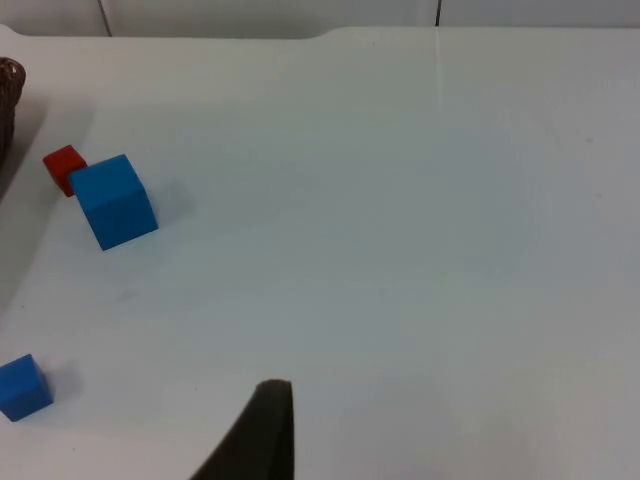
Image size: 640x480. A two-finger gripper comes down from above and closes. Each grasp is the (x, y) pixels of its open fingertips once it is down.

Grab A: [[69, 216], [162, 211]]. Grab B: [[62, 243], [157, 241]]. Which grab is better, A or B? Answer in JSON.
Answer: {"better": "A", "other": "slips"}

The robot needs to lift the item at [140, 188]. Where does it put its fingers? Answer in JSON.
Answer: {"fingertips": [[72, 222], [156, 192]]}

